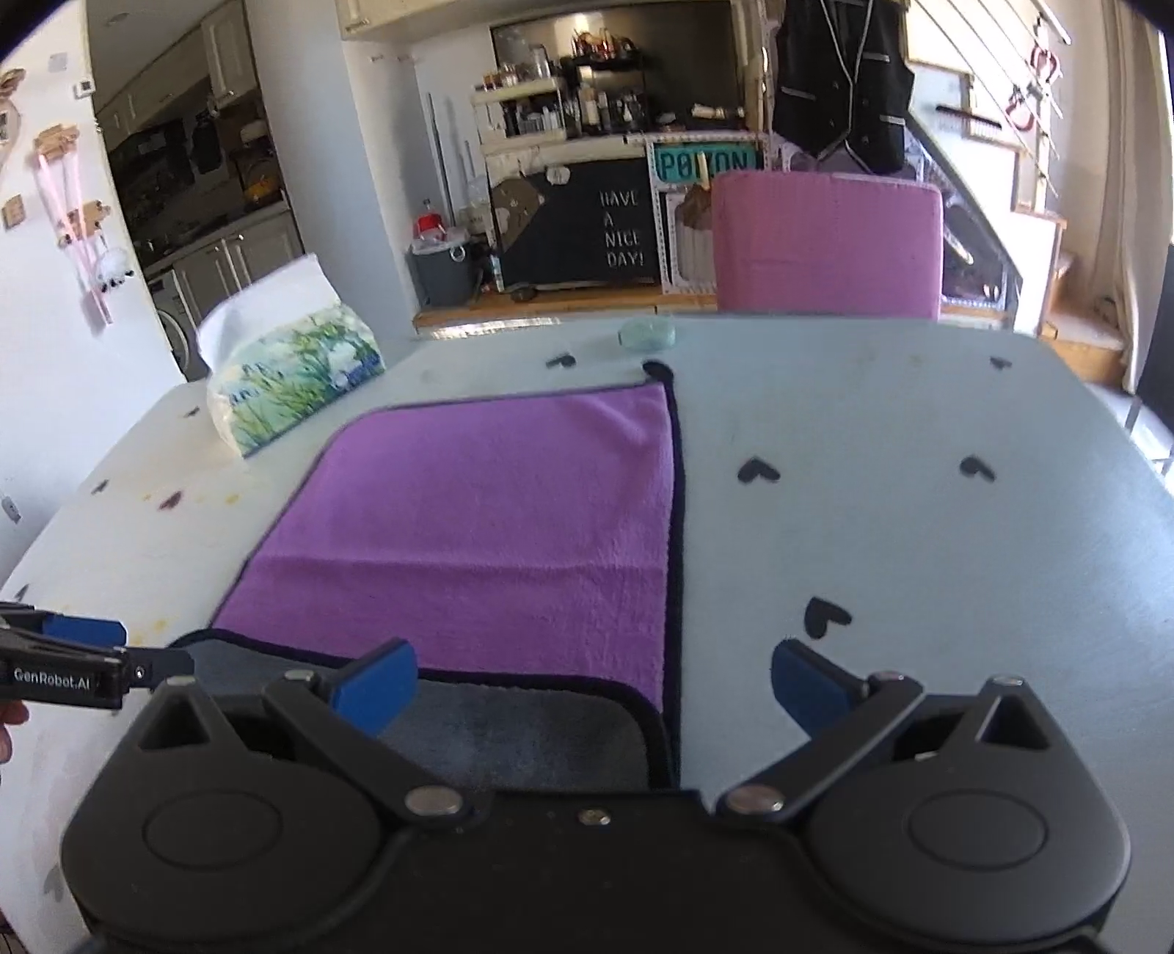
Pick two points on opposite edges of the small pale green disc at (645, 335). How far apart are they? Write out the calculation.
True size ≈ 5.1 cm
Edges: (619, 339), (675, 332)
Apparent size = √((675 − 619)² + (339 − 332)²) = 56 px
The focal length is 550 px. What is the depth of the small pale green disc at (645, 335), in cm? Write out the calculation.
Depth = focal length × true size / apparent size = 550 × 5.1 / 56 = 50.1 cm
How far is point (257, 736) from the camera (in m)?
0.07
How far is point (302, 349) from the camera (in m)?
0.45
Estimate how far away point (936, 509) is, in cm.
28.2
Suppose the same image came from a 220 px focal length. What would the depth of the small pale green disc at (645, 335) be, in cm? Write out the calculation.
Depth = focal length × true size / apparent size = 220 × 5.1 / 56 = 20.0 cm
